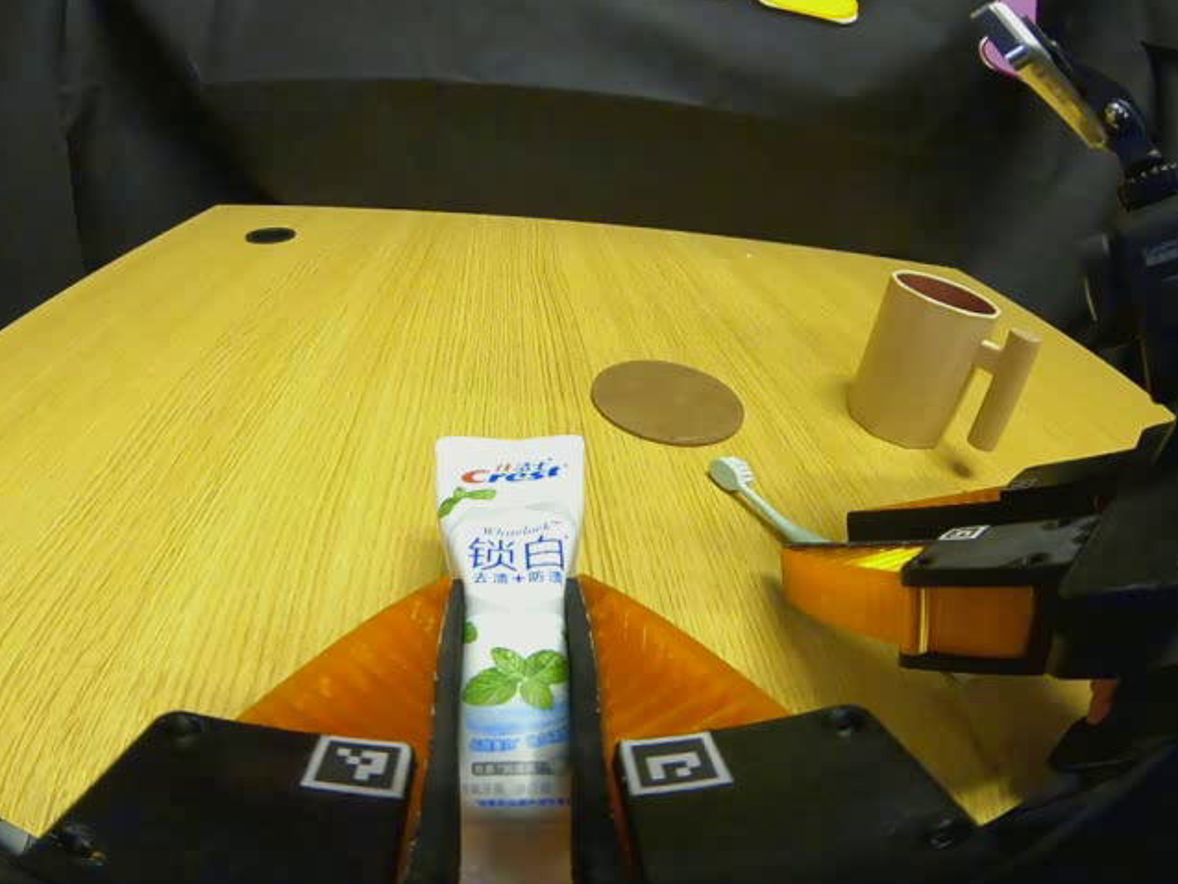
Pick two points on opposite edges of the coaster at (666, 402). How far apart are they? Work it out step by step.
Physical size ≈ 9.4 cm
Edges: (593, 384), (742, 421)
Apparent size = sqrt((742 - 593)^2 + (421 - 384)^2) = 154 px
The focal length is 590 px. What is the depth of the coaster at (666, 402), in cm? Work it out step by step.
Distance from the camera = focal length * physical size / apparent size = 590 * 9.4 / 154 = 36.0 cm
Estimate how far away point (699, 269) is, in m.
0.580
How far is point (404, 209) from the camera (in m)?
0.693
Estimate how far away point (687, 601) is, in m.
0.210
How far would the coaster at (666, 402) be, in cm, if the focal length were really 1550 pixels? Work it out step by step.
Distance from the camera = focal length * physical size / apparent size = 1550 * 9.4 / 154 = 94.6 cm
